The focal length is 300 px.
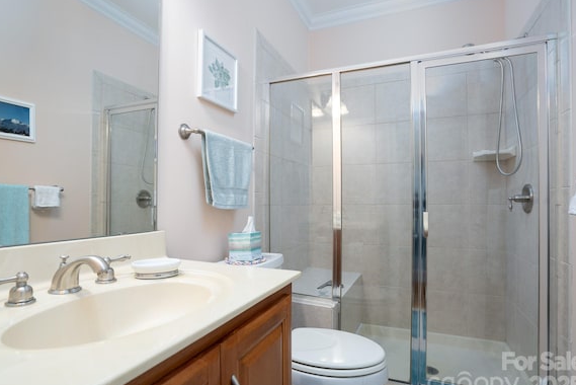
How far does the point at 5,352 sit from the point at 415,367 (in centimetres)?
183

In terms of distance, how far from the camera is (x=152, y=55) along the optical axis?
1.13m

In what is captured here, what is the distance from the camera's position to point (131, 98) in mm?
1055

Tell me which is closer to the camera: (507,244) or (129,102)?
(129,102)

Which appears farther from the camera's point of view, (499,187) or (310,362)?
(499,187)

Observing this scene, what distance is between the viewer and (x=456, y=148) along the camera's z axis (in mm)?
1926

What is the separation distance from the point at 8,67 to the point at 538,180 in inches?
85.7

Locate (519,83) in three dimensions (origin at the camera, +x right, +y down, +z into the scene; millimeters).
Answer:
(1303, -612, 1694)

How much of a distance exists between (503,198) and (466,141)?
0.41 metres

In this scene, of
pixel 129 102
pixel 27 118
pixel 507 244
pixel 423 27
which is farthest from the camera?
pixel 423 27

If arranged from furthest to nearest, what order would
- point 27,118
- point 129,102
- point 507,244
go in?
1. point 507,244
2. point 129,102
3. point 27,118

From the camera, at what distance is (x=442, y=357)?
5.93 feet

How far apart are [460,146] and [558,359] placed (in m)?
1.21

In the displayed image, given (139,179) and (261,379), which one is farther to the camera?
(139,179)

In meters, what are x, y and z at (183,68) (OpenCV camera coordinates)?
(-0.46, -0.54, 1.28)

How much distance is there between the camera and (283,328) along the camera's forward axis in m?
0.90

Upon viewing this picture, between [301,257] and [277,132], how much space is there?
901 mm

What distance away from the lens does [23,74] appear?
732mm

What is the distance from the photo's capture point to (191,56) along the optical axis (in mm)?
1320

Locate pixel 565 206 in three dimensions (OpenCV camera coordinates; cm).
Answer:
(128, 6, 139)

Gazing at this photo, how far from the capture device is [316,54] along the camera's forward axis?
2795 millimetres

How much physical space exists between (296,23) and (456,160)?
1684mm

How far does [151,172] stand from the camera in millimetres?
1135
